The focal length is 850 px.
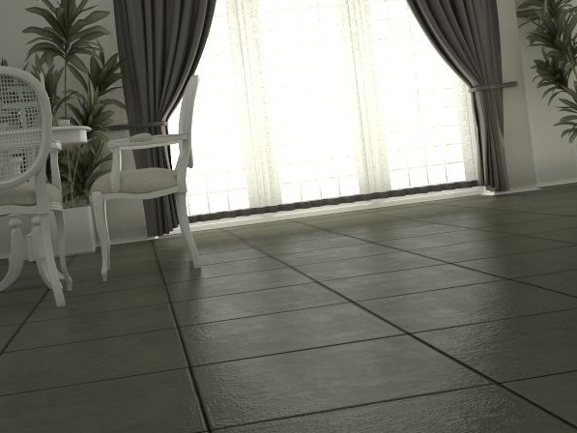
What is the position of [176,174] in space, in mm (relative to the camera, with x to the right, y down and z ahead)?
(-614, -230, 4645)

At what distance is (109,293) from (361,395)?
2350 mm

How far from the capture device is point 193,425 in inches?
70.3

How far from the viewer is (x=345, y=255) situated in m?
4.40

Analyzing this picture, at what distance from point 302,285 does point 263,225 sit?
3.62 meters

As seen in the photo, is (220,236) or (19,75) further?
(220,236)

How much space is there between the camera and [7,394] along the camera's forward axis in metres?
2.23

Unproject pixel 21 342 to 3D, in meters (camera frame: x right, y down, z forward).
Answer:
(-0.93, 0.44, 2.97)

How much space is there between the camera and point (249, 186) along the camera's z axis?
7.20 meters

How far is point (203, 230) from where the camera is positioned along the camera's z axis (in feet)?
24.3

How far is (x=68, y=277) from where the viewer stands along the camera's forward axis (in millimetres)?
4233

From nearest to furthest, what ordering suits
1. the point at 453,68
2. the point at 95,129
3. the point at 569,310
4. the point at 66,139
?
the point at 569,310 < the point at 66,139 < the point at 95,129 < the point at 453,68

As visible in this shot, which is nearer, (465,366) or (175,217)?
(465,366)

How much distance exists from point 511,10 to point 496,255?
4419 mm

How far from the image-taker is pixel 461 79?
7.28 meters

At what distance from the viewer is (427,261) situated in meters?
3.84

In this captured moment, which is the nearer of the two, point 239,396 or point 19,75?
point 239,396

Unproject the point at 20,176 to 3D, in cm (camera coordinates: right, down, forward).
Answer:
(-115, -17, 364)

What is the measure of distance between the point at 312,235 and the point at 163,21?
7.83ft

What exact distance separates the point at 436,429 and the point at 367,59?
596cm

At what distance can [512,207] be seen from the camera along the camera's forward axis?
612cm

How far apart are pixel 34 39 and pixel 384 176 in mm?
3074

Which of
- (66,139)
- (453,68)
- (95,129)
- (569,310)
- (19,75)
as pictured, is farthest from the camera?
(453,68)
